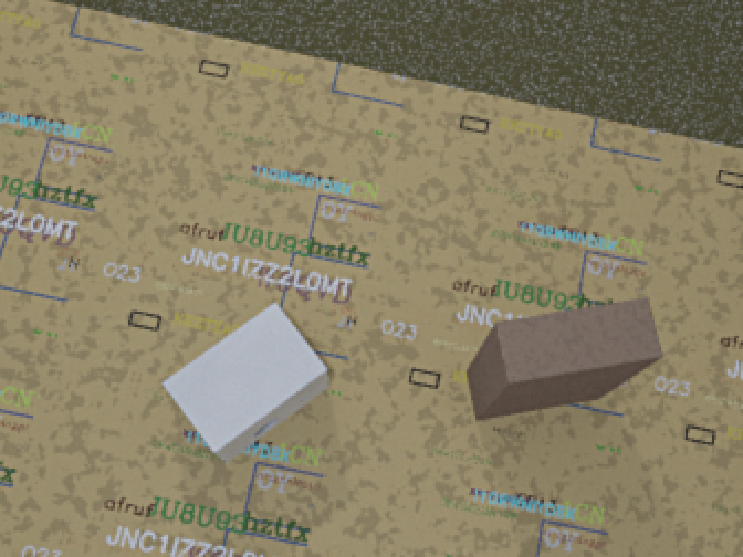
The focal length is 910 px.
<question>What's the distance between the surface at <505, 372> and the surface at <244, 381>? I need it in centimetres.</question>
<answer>14.3cm</answer>
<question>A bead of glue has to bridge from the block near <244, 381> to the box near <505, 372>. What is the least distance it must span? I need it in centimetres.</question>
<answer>8.1cm</answer>
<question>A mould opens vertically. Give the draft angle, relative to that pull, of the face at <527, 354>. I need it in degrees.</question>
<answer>90 degrees</answer>
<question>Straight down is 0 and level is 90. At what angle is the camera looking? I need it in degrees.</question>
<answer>18 degrees</answer>
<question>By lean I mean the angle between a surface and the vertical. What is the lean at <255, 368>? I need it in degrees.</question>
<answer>90 degrees</answer>
